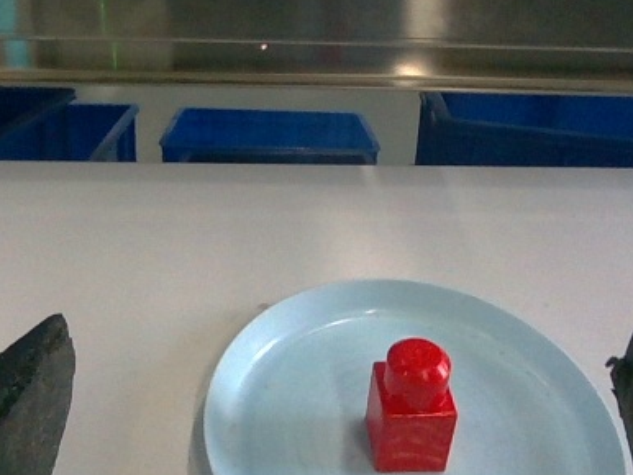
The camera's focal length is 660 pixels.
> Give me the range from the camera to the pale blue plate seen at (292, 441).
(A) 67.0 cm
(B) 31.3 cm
(B) 31.3 cm
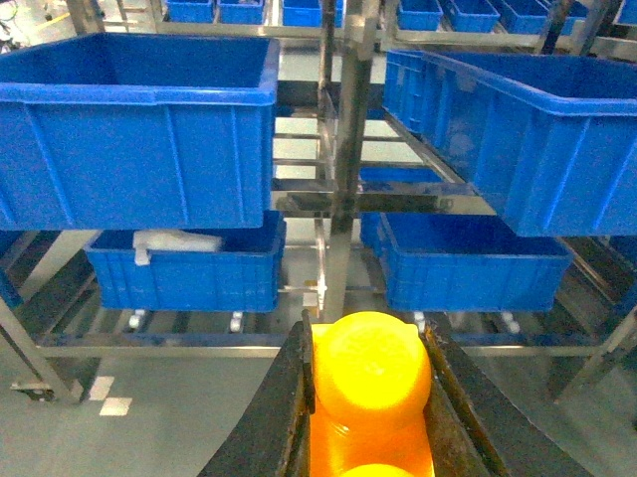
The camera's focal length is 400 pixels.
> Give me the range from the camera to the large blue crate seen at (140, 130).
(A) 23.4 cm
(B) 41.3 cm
(B) 41.3 cm
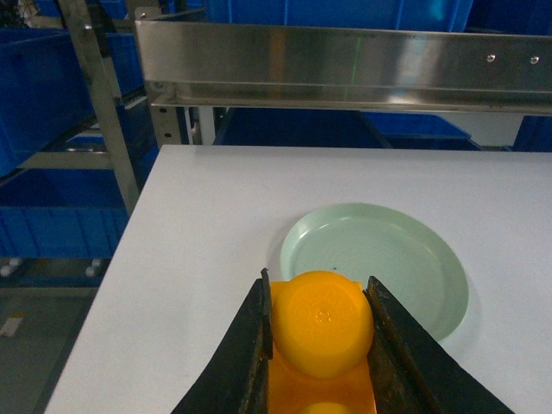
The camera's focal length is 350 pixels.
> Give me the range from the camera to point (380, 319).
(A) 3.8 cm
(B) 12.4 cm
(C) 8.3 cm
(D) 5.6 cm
(C) 8.3 cm
